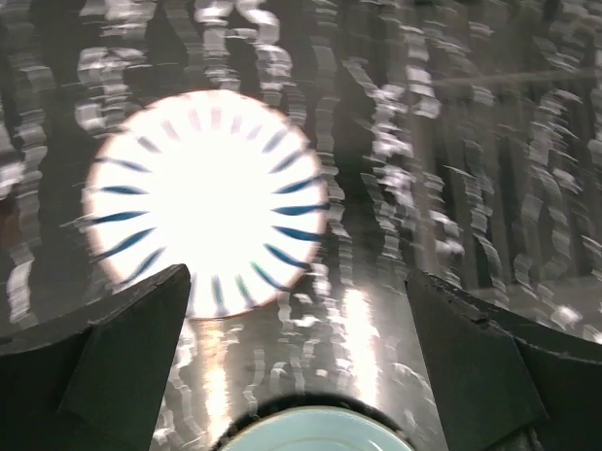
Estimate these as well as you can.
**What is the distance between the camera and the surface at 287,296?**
About 342 millimeters.

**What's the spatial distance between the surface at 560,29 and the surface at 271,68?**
About 291 millimeters.

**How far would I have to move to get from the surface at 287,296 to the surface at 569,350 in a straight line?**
About 280 millimeters.

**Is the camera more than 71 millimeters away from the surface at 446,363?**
Yes.

